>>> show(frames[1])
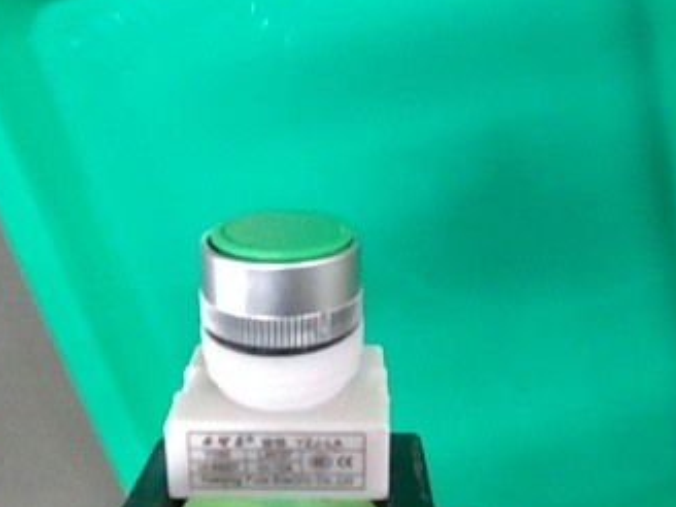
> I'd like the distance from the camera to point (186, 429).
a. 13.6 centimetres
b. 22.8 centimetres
a
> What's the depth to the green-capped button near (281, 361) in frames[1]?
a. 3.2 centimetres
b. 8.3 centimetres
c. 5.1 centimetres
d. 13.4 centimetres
d
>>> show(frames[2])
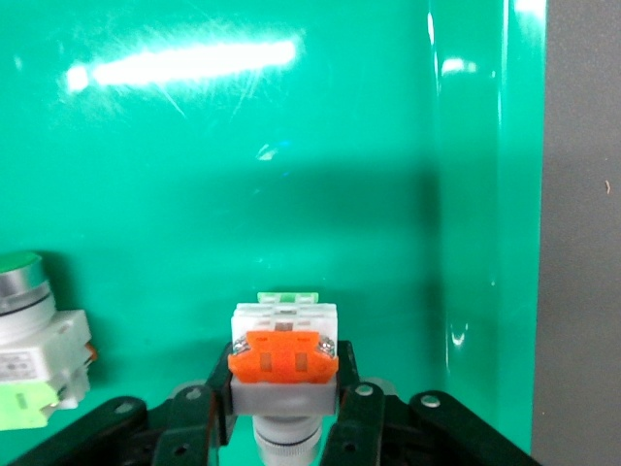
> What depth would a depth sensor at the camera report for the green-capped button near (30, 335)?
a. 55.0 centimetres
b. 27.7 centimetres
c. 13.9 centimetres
c
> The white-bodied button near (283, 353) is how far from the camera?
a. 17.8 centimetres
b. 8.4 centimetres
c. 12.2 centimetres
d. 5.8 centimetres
c
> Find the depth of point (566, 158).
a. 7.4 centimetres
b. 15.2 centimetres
b
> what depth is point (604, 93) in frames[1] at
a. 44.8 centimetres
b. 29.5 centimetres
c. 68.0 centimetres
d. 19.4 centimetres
b
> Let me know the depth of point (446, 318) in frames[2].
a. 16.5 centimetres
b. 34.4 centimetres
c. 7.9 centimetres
a
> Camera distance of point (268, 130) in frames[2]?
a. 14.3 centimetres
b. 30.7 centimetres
a
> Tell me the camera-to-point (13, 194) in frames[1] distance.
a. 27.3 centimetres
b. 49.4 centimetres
a
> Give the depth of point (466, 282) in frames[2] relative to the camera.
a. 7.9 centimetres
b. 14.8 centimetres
b
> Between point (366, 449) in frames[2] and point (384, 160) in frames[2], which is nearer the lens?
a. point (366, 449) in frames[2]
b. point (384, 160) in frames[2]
a
